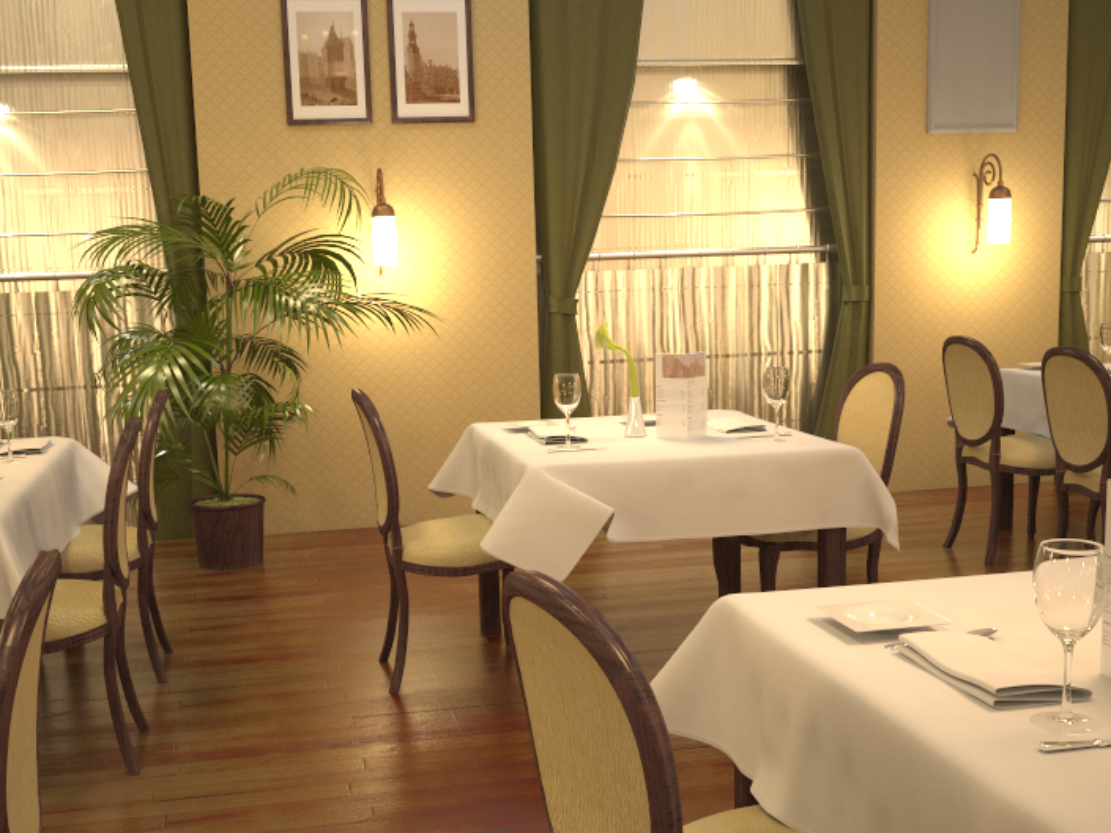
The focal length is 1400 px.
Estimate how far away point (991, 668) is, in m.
1.938
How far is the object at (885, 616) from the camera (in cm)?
221.1
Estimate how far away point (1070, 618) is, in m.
1.692
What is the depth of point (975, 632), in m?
2.113
